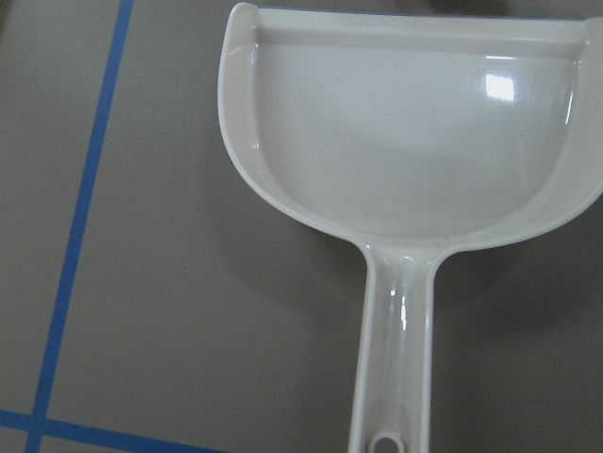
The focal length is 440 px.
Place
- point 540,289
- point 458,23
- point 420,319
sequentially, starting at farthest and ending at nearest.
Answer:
point 458,23 > point 540,289 > point 420,319

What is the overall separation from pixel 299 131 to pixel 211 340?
0.145m

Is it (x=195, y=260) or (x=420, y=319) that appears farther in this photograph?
(x=195, y=260)

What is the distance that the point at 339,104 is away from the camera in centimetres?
28.9

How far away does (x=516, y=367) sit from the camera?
25.2 cm

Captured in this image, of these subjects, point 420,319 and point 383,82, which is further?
point 383,82

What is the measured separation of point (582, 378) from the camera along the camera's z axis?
24.7 centimetres

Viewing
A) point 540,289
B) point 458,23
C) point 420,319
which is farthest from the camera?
point 458,23

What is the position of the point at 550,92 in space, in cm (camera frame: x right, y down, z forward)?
(15.6, -8.5, 27.5)

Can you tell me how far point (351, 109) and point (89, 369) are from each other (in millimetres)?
238

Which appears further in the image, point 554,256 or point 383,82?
point 383,82

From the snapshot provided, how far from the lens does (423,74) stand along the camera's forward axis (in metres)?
0.286

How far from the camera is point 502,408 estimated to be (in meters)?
0.249

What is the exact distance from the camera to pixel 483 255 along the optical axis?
26.4 cm

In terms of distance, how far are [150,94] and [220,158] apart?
71 millimetres

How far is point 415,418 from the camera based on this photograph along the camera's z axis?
0.602 feet

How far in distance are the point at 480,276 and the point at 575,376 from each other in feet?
0.245

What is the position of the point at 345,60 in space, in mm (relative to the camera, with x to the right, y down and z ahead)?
(29, -113, 293)

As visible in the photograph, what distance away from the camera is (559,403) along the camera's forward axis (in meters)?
0.247

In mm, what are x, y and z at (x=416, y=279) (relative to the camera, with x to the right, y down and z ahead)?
(56, 25, 213)

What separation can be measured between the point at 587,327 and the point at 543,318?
0.081ft

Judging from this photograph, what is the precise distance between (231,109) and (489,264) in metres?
0.180

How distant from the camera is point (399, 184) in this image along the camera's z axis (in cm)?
27.6
